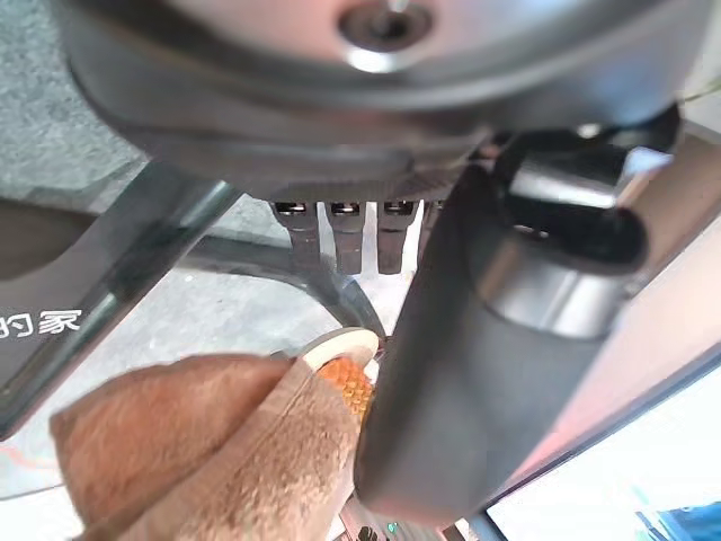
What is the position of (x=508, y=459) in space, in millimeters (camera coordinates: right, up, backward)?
(27, -35, -70)

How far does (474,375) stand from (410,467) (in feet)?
0.10

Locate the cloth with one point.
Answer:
(214, 450)

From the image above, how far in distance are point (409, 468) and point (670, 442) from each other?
1603mm

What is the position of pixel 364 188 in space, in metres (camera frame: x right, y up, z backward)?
(-0.003, 0.025, -0.087)

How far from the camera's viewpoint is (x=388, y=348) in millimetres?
81

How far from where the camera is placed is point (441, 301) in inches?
2.49

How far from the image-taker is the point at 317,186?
0.295 ft

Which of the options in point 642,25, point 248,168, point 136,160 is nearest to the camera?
point 642,25

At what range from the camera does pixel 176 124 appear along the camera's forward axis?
5.5 cm

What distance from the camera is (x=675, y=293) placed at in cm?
106.2

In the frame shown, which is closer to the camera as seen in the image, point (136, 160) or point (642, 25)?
point (642, 25)

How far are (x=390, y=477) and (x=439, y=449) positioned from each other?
1.8 centimetres

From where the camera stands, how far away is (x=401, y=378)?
0.240 ft

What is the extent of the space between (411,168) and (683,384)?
4.782 ft

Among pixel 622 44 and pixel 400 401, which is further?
pixel 400 401

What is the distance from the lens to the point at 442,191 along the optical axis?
78 millimetres

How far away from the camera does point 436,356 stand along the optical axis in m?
0.07
